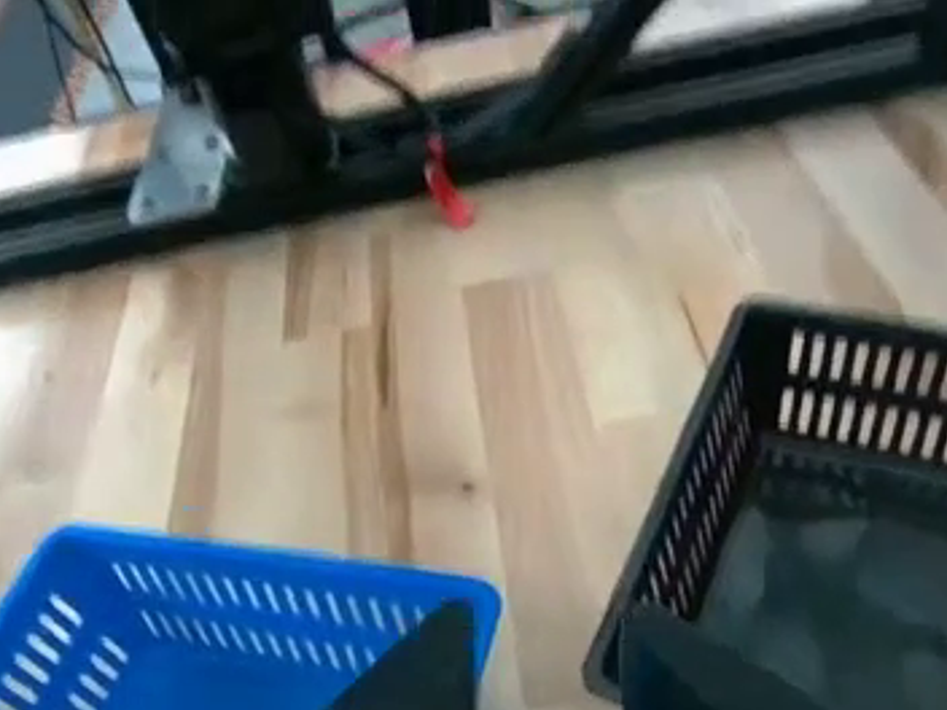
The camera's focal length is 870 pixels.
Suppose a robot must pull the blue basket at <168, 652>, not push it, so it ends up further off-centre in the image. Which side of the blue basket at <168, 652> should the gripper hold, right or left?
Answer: left
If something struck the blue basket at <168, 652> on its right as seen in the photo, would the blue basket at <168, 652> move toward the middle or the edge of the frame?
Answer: the edge
